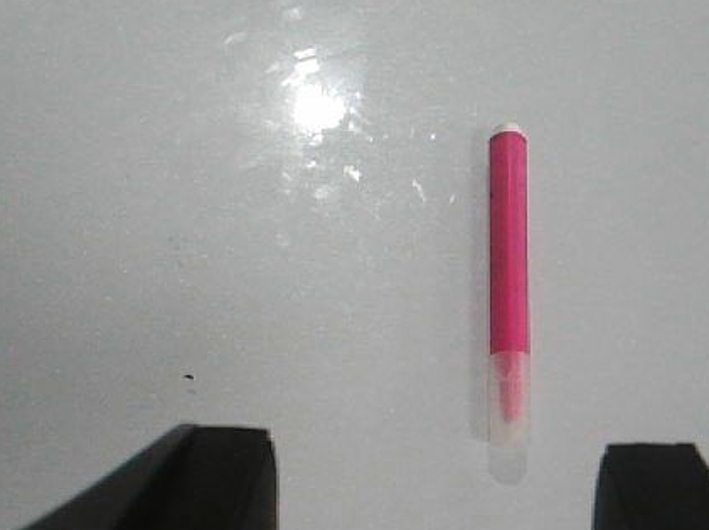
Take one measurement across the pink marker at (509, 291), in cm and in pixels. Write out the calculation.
Actual size ≈ 12.9 cm
Opposite edges: (509, 123), (509, 445)
Size in the image = 445 − 123 = 322 px
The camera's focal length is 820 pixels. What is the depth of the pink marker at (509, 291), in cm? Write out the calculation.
Distance from the camera = focal length × actual size ÷ size in the image = 820 × 12.9 ÷ 322 = 32.9 cm
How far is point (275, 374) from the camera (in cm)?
31.3
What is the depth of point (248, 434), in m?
0.113
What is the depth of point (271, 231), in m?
0.328
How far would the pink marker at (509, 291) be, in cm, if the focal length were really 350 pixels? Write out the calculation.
Distance from the camera = focal length × actual size ÷ size in the image = 350 × 12.9 ÷ 322 = 14.0 cm
